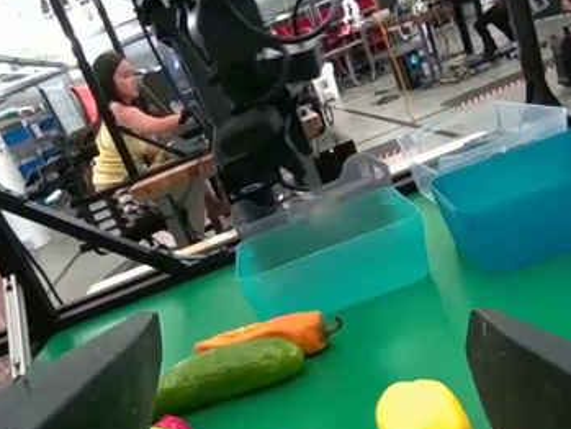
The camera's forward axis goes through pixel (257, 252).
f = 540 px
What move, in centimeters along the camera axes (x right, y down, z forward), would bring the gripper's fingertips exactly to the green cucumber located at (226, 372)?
[-3.6, 8.2, 34.3]
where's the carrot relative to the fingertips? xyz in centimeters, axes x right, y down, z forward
[2.7, 4.7, 37.0]
